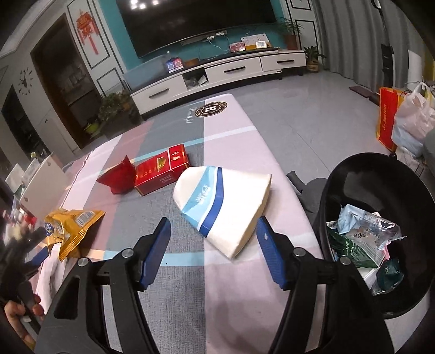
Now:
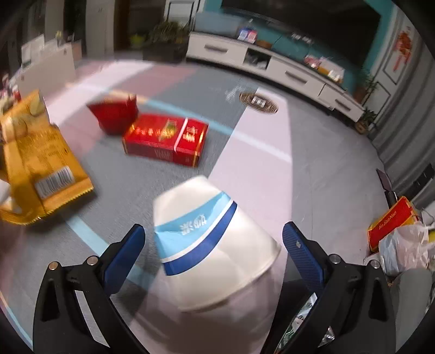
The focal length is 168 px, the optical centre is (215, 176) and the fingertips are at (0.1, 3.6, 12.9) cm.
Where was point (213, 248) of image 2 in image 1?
[222, 198]
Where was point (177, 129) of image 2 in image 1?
[166, 158]
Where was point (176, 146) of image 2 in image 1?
[170, 167]
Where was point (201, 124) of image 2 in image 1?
[178, 146]
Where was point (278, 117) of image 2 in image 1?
[230, 107]
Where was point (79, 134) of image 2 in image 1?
[103, 207]
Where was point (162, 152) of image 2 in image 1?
[165, 177]
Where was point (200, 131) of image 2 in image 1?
[180, 150]
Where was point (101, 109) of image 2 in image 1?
[108, 177]
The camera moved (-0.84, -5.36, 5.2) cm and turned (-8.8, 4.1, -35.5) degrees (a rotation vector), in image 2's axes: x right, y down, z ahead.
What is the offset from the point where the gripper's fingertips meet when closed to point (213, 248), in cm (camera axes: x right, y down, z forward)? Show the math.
Match in image 1: (222, 198)
Lens distortion: small
Corrected for the turn = (222, 198) rotated by (8.8, -4.1, 35.5) degrees = (204, 170)
Shift in y = 170 − 248 = -78 px
Pixels from centre = 170 − 176 = -6 px
Depth = (focal length × move down − pixels from centre × move ahead) ÷ shift = (168 × (-5.36) − (-6) × 5.2) ÷ (-78) = (-900.48 − (-31.2)) ÷ (-78) = -869.28 ÷ (-78) = 11.1 cm
Right of the camera ≈ -0.1 cm
Down from the camera ≈ 5.0 cm
Offset = (right, down, depth) − fingertips = (-0.1, 5.0, 11.1) − (0.1, 3.6, 12.9) = (-0.2, 1.4, -1.8) cm
Would the fingertips close on that exact spot? yes
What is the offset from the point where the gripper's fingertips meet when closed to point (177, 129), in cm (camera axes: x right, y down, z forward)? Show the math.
Match in image 1: (166, 158)
Lens distortion: small
Corrected for the turn = (166, 158) rotated by (8.8, -4.1, 35.5) degrees = (180, 101)
Shift in y = 101 − 129 = -28 px
Pixels from centre = 101 − 176 = -75 px
Depth = (focal length × move down − pixels from centre × move ahead) ÷ shift = (168 × (-5.36) − (-75) × 5.2) ÷ (-28) = (-900.48 − (-390)) ÷ (-28) = -510.48 ÷ (-28) = 18.2 cm
Right of the camera ≈ -4.3 cm
Down from the camera ≈ -5.4 cm
Offset = (right, down, depth) − fingertips = (-4.3, -5.4, 18.2) − (0.1, 3.6, 12.9) = (-4.4, -9.0, 5.3) cm
Would the fingertips close on that exact spot? no
